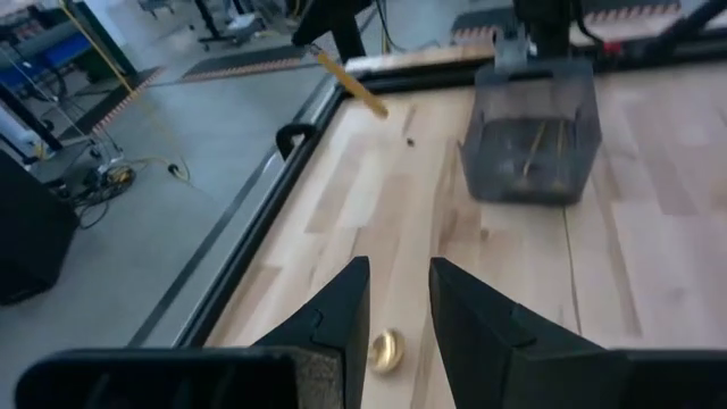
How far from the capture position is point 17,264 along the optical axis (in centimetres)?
175.0

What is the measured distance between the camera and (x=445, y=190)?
46.8cm

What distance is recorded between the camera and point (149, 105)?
3.48 m

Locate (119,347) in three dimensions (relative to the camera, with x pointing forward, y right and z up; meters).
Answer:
(1.519, -1.030, -0.581)

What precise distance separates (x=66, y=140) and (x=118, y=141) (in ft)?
1.43

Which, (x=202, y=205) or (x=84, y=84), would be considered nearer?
(x=202, y=205)

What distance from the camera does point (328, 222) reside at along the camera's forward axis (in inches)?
18.89

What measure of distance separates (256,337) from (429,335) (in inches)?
7.06

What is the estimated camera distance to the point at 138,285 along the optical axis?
1.76 metres

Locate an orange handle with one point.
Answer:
[353,83]

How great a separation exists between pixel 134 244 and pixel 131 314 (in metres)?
0.50

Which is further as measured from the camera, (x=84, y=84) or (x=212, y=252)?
(x=84, y=84)

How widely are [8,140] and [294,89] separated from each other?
2175mm

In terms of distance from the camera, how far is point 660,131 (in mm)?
447

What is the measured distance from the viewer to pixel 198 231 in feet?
6.40

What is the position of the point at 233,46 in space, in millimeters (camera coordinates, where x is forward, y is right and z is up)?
(4156, -1515, 1839)

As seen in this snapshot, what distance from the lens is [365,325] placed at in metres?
0.09

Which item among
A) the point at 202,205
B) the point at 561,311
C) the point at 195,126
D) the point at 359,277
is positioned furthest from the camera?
the point at 195,126
